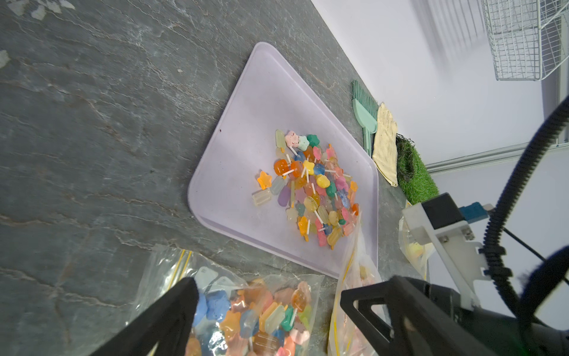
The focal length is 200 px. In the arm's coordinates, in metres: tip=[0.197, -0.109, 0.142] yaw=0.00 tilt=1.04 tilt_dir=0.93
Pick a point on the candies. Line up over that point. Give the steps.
Candies: pixel (311, 187)
Going straight down, the gripper lands at: (195, 268)
Gap right in the image ~ 0.151 m
Gap up in the image ~ 0.088 m
Image right, in the arm's axes = (cos(yaw), sin(yaw)) = (cos(0.00), sin(0.00)) = (1.000, 0.000)
Image up, in the arm's axes = (-sin(yaw), cos(yaw)) = (0.000, 1.000)
Move = gap right * image right + gap up * image up = 0.151 * (1.000, 0.000) + 0.088 * (0.000, 1.000) = (0.151, 0.088) m
Goal = tip + move = (0.197, -0.109) + (0.151, 0.088) = (0.348, -0.021) m
Distance to move = sqrt(0.151**2 + 0.088**2) = 0.175 m
Lined up before moving (within 0.02 m)? 0.175 >= 0.02, so no
